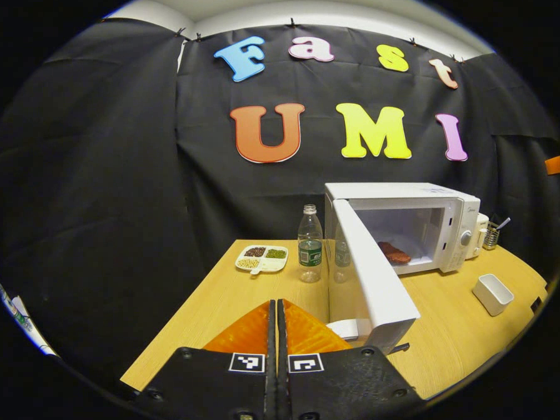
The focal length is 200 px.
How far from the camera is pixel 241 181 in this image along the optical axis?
2.525 feet

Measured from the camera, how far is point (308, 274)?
0.469 meters

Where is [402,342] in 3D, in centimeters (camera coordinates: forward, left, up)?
(22.2, -21.5, -26.0)

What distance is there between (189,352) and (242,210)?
739 mm

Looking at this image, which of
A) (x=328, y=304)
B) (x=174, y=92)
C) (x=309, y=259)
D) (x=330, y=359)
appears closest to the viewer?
(x=330, y=359)

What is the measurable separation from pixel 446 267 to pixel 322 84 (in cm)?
89.4

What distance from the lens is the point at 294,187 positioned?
774 mm

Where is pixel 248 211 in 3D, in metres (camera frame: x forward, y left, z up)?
(0.788, 0.126, -0.007)

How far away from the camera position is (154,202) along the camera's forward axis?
63.1 centimetres

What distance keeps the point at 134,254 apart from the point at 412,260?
0.871 m

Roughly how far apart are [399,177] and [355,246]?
0.757 metres

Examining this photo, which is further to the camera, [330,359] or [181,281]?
[181,281]

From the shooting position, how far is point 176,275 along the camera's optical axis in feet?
2.306

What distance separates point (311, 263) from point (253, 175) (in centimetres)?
46.5

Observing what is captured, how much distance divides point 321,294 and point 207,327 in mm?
264

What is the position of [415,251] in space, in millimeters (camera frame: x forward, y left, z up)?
(470, -391, -133)

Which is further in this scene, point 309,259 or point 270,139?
point 270,139

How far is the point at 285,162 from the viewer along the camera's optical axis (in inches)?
29.96

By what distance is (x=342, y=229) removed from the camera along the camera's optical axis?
0.231 meters

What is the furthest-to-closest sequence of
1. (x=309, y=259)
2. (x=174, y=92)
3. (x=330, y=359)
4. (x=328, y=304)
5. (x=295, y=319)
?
(x=174, y=92) > (x=309, y=259) > (x=328, y=304) > (x=295, y=319) > (x=330, y=359)

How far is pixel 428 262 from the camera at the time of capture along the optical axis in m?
0.405

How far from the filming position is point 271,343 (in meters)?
0.080

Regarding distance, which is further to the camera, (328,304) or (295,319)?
(328,304)
